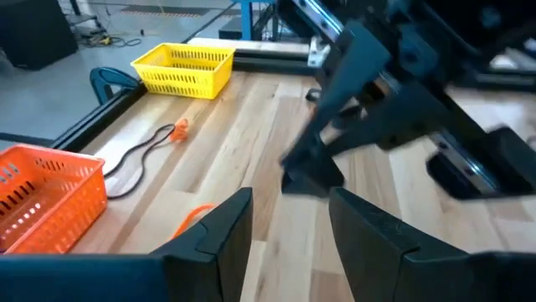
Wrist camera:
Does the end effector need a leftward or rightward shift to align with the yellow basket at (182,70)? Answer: Left, as far as I can tell.
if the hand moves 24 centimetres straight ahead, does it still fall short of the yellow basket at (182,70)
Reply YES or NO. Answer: YES
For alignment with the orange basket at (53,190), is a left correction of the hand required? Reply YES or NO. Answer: YES
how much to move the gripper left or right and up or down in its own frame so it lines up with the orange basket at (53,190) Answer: Aligning the claw with the orange basket at (53,190) in the end effector's frame takes 25.2 centimetres to the left and 8.5 centimetres down.
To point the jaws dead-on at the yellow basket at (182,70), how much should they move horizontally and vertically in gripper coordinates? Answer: Go 15.1 centimetres to the left and 3.3 centimetres up.
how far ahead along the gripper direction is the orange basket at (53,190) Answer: About 16.9 centimetres along the axis.
